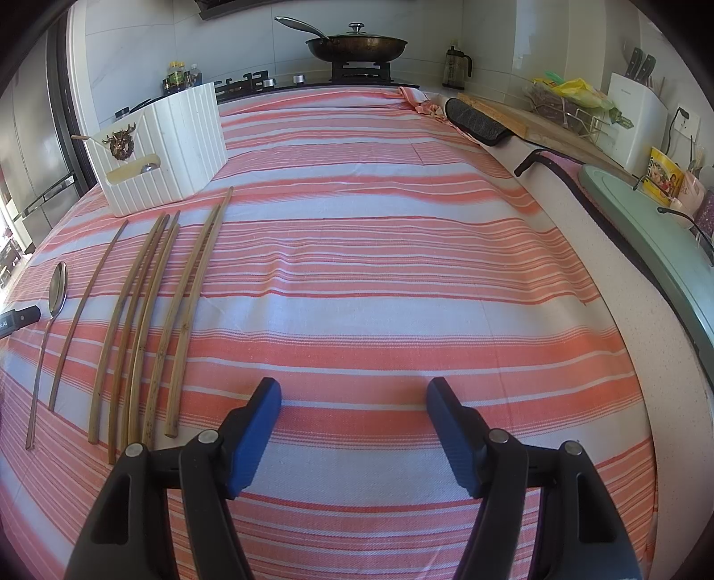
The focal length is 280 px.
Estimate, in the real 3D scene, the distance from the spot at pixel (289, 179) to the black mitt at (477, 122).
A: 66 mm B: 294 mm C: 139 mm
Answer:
B
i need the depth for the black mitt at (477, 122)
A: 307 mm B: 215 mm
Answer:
A
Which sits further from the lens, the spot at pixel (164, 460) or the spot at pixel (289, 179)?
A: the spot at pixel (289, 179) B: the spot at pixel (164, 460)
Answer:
A
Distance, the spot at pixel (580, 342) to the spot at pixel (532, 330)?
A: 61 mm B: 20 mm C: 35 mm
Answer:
C
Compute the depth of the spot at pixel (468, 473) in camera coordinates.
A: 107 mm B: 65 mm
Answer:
B
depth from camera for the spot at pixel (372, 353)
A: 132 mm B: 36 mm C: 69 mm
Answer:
A
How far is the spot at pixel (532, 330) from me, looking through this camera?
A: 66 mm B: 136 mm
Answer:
B
